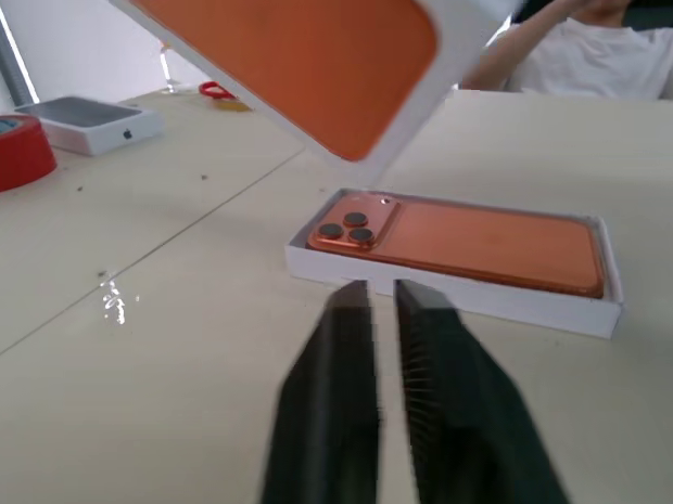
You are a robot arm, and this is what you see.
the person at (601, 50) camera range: 0.845 m
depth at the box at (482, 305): 0.221 m
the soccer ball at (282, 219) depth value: Soccer ball not visible
